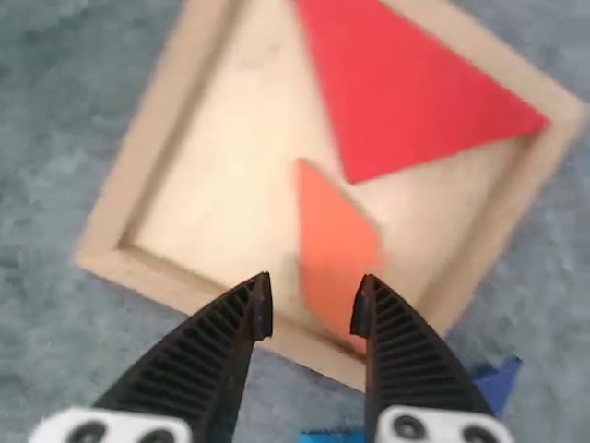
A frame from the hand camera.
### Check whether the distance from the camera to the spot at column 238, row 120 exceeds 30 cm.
Nope

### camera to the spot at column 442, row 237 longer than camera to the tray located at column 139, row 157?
Yep

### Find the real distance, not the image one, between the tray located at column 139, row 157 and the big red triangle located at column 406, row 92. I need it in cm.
8.2 cm

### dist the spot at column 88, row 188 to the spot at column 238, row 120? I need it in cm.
5.1 cm

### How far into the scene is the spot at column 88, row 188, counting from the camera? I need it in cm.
13.0 cm

